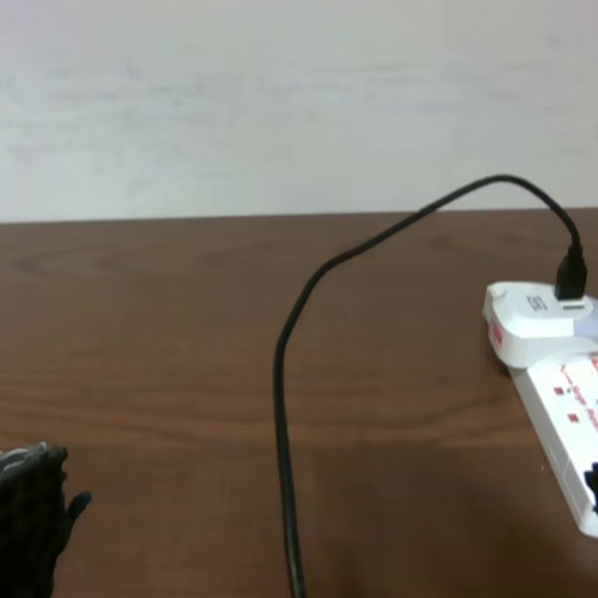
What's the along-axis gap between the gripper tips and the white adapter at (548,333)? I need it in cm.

21.5 centimetres from the fingertips.

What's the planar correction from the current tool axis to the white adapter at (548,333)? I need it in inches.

Move 5.4 inches to the right and 3.3 inches down.

